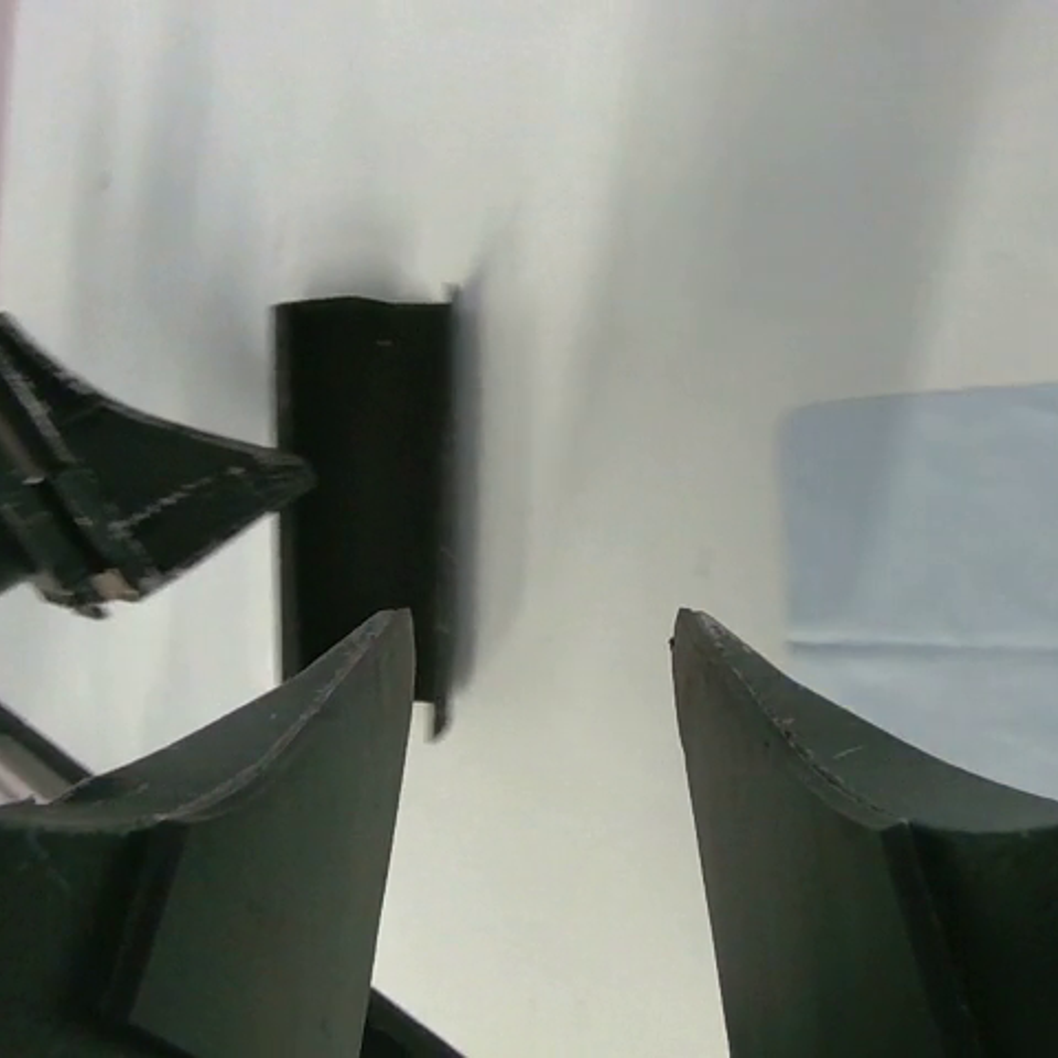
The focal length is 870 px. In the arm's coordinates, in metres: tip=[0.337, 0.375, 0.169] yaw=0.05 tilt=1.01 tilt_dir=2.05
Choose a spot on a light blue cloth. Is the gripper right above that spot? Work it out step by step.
Light blue cloth: pixel (1015, 560)
Spot straight below the gripper: (806, 581)
Error right in the image ≈ 0.058 m
Error up in the image ≈ 0.007 m
Image right, in the arm's axes = (cos(yaw), sin(yaw)) = (cos(0.05), sin(0.05)) = (0.999, 0.050)
Image up, in the arm's axes = (-sin(yaw), cos(yaw)) = (-0.050, 0.999)
Move = error right · image right + error up · image up = 0.058 · (0.999, 0.050) + 0.007 · (-0.050, 0.999) = (0.058, 0.010) m
New position = tip + move = (0.337, 0.375) + (0.058, 0.010) = (0.395, 0.385) m
Length of the move = √(0.058² + 0.010²) = 0.059 m
Lined up (within 0.02 m)? 0.059 ≥ 0.02, so no
